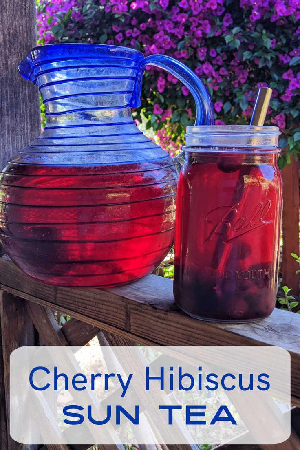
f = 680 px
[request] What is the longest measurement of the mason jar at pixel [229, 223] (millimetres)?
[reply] That's around 171 millimetres.
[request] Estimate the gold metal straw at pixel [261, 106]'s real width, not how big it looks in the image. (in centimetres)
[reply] Around 1.2 centimetres, I'd say.
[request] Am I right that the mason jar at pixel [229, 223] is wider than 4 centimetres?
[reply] Yes.
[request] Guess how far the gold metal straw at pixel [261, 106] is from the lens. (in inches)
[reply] Approximately 24.4 inches.
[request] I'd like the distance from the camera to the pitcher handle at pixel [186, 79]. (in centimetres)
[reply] Around 65.5 centimetres.
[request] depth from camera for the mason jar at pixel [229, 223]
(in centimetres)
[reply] It's about 57.9 centimetres away.
